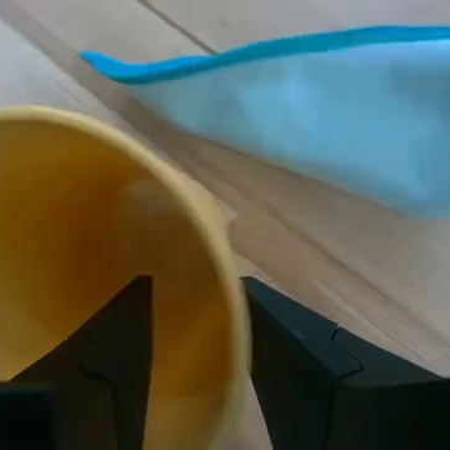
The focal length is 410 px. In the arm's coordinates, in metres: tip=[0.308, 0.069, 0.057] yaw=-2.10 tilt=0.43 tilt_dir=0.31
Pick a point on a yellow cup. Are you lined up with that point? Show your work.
Yellow cup: pixel (33, 211)
Spot straight below the gripper: (242, 256)
Error right in the picture ≈ -0.057 m
Error up in the picture ≈ 0.020 m
Picture right, in the arm's axes = (cos(yaw), sin(yaw)) = (cos(-2.10), sin(-2.10)) = (-0.505, -0.863)
Picture up, in the arm's axes = (-sin(yaw), cos(yaw)) = (0.863, -0.505)
Move = error right · picture right + error up · picture up = -0.057 · (-0.505, -0.863) + 0.020 · (0.863, -0.505) = (0.046, 0.039) m
Goal = tip + move = (0.308, 0.069) + (0.046, 0.039) = (0.354, 0.108) m
Length of the move = √(0.046² + 0.039²) = 0.060 m
Lined up (within 0.02 m)? 0.060 ≥ 0.02, so no
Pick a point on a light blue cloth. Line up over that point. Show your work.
Light blue cloth: pixel (413, 114)
Spot straight below the gripper: (242, 256)
Error right in the picture ≈ 0.058 m
Error up in the picture ≈ 0.054 m
Picture right, in the arm's axes = (cos(yaw), sin(yaw)) = (cos(-2.10), sin(-2.10)) = (-0.505, -0.863)
Picture up, in the arm's axes = (-sin(yaw), cos(yaw)) = (0.863, -0.505)
Move = error right · picture right + error up · picture up = 0.058 · (-0.505, -0.863) + 0.054 · (0.863, -0.505) = (0.017, -0.077) m
Goal = tip + move = (0.308, 0.069) + (0.017, -0.077) = (0.325, -0.008) m
Length of the move = √(0.017² + (-0.077)²) = 0.079 m
Lined up before moving (within 0.02 m)? 0.079 ≥ 0.02, so no
